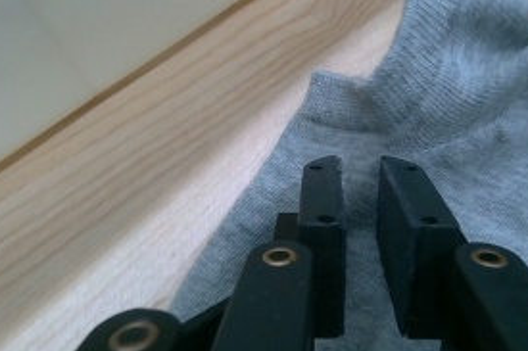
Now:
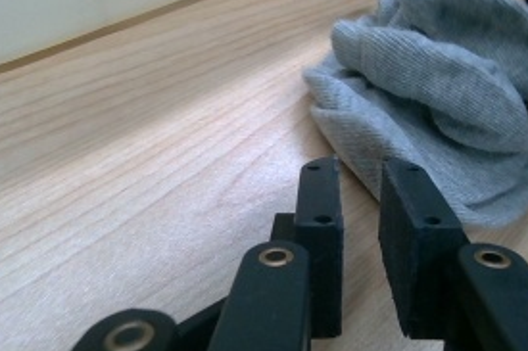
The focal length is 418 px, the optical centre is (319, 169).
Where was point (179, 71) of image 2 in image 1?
[9, 267]
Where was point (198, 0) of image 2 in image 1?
[47, 139]
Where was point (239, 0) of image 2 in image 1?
[99, 126]
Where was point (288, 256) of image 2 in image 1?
on the gripper
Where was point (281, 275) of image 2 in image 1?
on the gripper
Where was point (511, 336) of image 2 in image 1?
on the gripper
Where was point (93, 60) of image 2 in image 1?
out of view
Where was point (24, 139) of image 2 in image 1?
out of view
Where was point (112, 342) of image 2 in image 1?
on the gripper
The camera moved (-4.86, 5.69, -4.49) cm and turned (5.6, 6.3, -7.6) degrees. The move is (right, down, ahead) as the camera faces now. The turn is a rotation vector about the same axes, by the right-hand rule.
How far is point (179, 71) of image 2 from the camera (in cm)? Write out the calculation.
Match in image 1: (9, 267)
Lens distortion: small
Corrected for the turn = (9, 267) rotated by (-5.6, -6.3, 7.6) degrees = (-93, 272)
Shift in x = -93 - 179 = -272 px
Pixels from centre = -93 - 319 = -412 px
Depth = (focal length * move right - pixels from centre * move ahead) / shift = (418 * (-4.86) - (-412) * (-4.49)) / (-272) = (-2031.48 - 1849.88) / (-272) = -3881.36 / (-272) = 14.3 cm
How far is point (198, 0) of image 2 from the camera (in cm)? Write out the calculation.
Match in image 1: (47, 139)
Lens distortion: small
Corrected for the turn = (47, 139) rotated by (-5.6, -6.3, 7.6) degrees = (-17, 137)
Shift in x = -17 - 198 = -215 px
Pixels from centre = -17 - 319 = -336 px
Depth = (focal length * move right - pixels from centre * move ahead) / shift = (418 * (-4.86) - (-336) * (-4.49)) / (-215) = (-2031.48 - 1508.64) / (-215) = -3540.12 / (-215) = 16.5 cm
